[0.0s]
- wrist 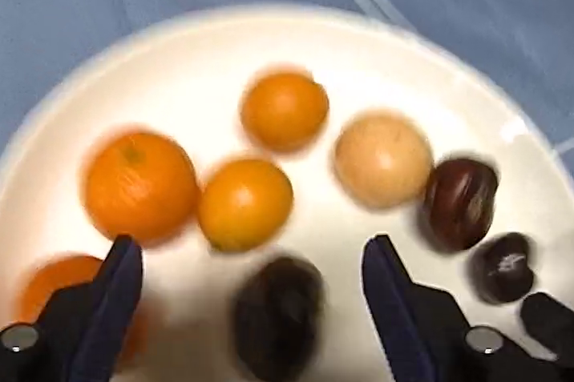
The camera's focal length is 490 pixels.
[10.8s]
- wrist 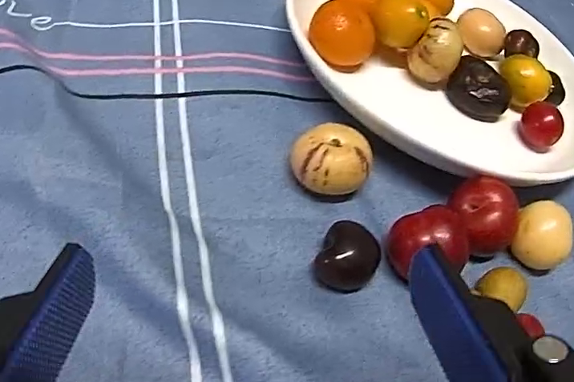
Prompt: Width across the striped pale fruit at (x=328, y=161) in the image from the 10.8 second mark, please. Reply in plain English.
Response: The striped pale fruit at (x=328, y=161) in the image from the 10.8 second mark measures 4.2 cm across.

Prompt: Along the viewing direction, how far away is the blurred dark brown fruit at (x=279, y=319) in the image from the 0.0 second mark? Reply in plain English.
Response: Measured from the camera, the blurred dark brown fruit at (x=279, y=319) in the image from the 0.0 second mark is 14.2 cm away.

